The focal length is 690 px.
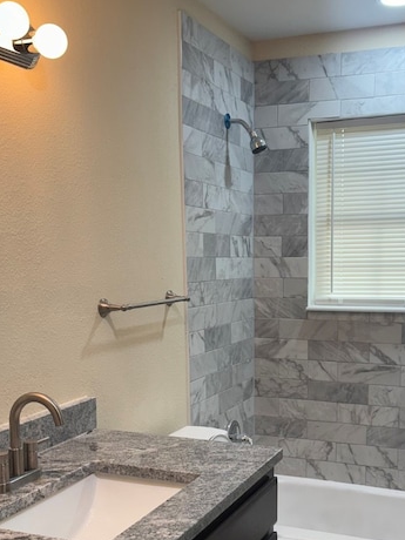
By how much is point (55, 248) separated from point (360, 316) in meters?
1.80

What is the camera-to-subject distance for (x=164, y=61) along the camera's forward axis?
8.90 ft

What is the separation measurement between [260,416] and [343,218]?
1106 mm

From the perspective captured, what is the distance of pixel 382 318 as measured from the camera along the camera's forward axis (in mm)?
3333

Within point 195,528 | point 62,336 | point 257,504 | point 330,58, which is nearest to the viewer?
point 195,528

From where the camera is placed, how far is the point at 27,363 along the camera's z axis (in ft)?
6.38

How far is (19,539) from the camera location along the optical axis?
1323 millimetres

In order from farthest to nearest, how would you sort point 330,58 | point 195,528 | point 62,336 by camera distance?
point 330,58, point 62,336, point 195,528

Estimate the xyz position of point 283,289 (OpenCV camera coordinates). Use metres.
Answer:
(0.41, 0.10, 3.53)

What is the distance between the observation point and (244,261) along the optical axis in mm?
3460

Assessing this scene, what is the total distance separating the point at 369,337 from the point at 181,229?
1169mm

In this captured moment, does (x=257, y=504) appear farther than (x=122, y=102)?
No

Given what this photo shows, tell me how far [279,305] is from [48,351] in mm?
1724

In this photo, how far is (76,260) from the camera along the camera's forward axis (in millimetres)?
2167

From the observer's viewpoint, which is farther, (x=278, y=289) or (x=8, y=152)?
(x=278, y=289)

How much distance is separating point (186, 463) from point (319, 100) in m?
2.19

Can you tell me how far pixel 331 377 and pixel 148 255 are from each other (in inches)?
53.3

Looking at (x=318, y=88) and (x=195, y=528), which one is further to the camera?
(x=318, y=88)

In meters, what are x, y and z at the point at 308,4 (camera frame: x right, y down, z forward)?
(0.44, -1.09, 2.99)

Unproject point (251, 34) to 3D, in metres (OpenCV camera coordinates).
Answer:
(0.24, -1.10, 3.41)

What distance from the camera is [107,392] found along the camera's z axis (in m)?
2.33

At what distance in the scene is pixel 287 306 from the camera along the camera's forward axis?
3521 mm

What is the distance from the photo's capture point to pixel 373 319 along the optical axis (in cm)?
335
